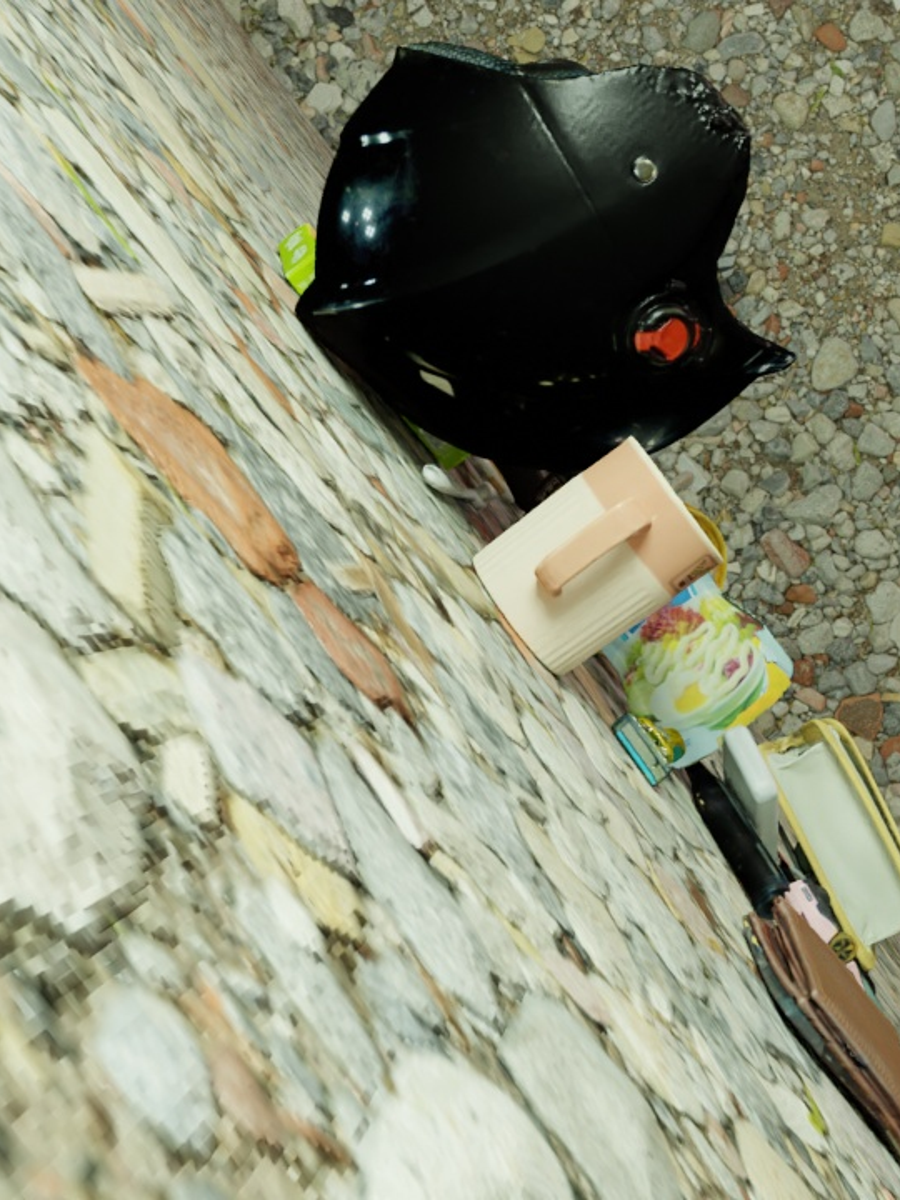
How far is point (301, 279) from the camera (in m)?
0.934
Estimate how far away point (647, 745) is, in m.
0.893
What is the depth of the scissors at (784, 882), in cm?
115.6
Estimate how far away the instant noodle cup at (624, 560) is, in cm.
107.1
